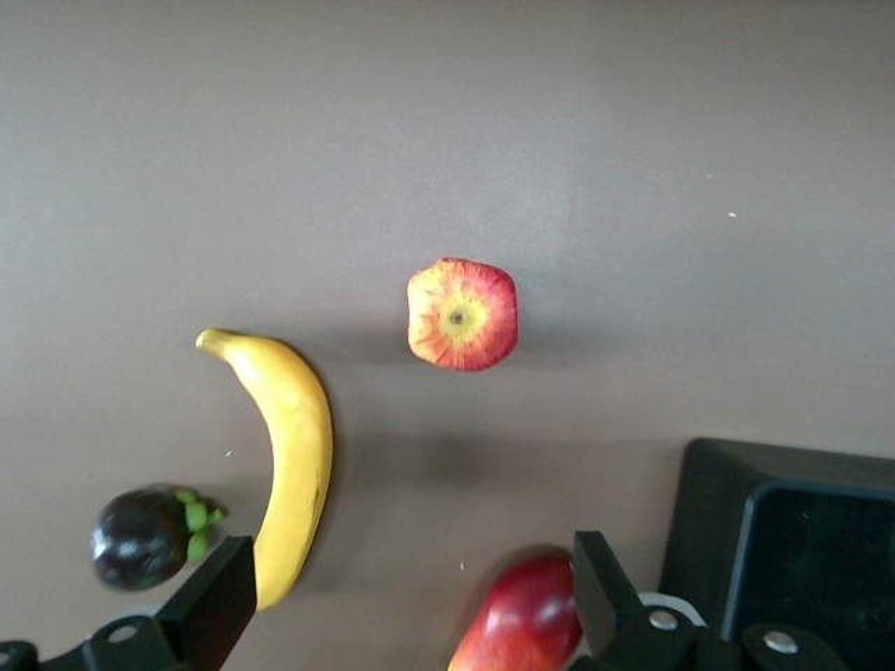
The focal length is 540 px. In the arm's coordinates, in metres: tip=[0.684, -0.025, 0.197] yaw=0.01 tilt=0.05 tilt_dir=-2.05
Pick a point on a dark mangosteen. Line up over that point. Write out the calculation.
Dark mangosteen: pixel (144, 534)
Spot straight below the gripper: (444, 394)
Error right in the image ~ -0.183 m
Error up in the image ~ -0.074 m
Image right, in the arm's axes = (cos(yaw), sin(yaw)) = (cos(0.01), sin(0.01)) = (1.000, 0.010)
Image up, in the arm's axes = (-sin(yaw), cos(yaw)) = (-0.010, 1.000)
Move = error right * image right + error up * image up = -0.183 * (1.000, 0.010) + (-0.074) * (-0.010, 1.000) = (-0.182, -0.076) m
Goal = tip + move = (0.684, -0.025) + (-0.182, -0.076) = (0.502, -0.101) m
Distance to move = sqrt((-0.182)**2 + (-0.076)**2) = 0.197 m
Lined up before the move (within 0.02 m)? 0.197 >= 0.02, so no
